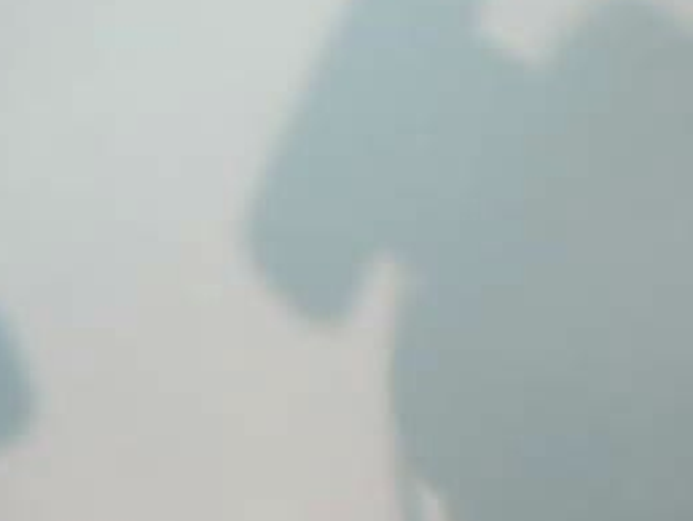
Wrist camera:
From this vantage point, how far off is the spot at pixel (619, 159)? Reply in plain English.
From where the picture was taken, the spot at pixel (619, 159) is about 10.7 in away.
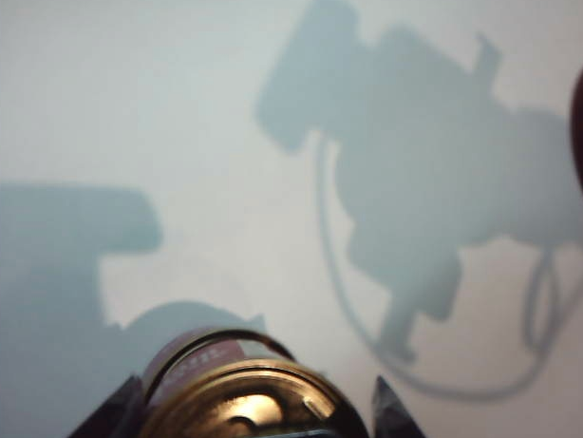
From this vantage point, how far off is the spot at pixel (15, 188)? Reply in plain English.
From where the picture was taken, the spot at pixel (15, 188) is about 6.2 in away.
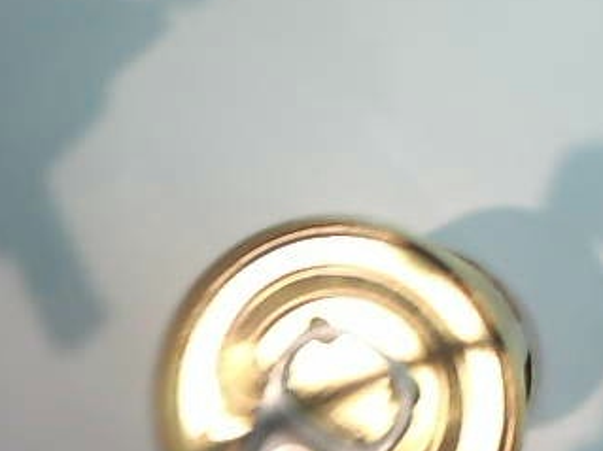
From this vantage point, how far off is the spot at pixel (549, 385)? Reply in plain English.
From where the picture was taken, the spot at pixel (549, 385) is about 8.6 in away.
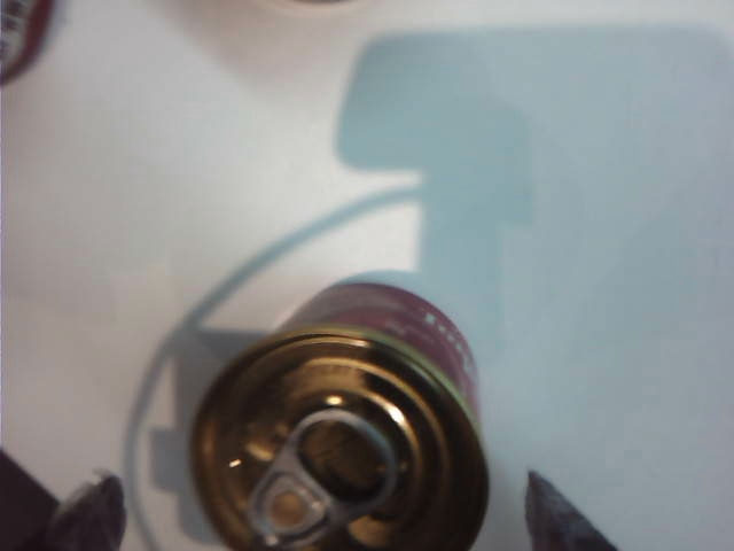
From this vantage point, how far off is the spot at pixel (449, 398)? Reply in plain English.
From where the picture was taken, the spot at pixel (449, 398) is about 3.7 in away.
